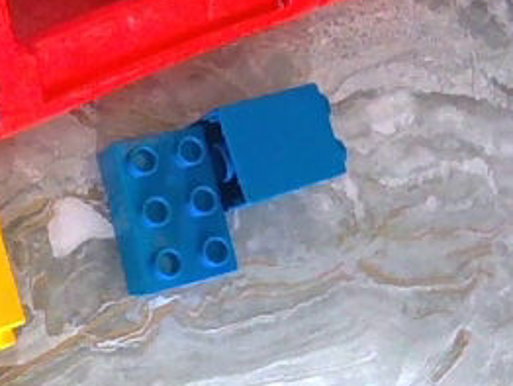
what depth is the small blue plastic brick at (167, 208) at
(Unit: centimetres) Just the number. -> 23.5
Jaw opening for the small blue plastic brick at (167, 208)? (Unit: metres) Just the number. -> 0.033
